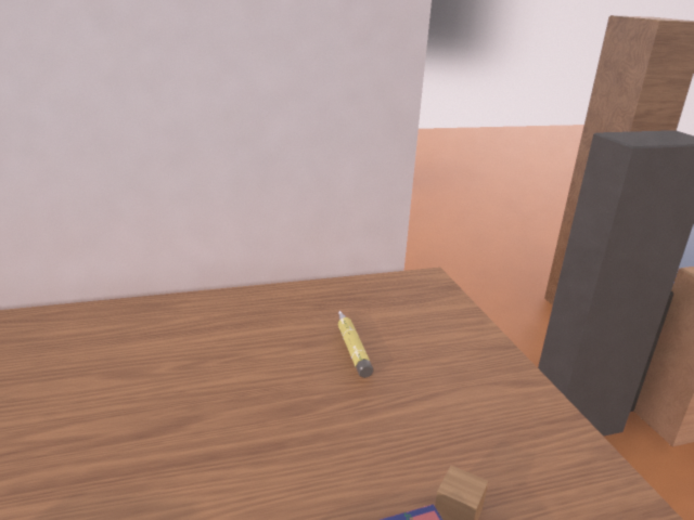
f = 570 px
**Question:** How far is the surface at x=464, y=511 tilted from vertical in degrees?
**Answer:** ~0 deg

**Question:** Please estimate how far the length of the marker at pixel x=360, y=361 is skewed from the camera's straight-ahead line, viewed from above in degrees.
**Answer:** ~15 deg

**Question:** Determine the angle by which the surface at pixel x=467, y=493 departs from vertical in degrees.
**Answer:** ~90 deg

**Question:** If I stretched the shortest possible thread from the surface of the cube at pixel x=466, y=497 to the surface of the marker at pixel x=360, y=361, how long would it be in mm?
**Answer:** ~119 mm

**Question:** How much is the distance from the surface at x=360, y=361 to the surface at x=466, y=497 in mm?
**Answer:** ~152 mm

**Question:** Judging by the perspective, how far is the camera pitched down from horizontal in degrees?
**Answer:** ~26 deg

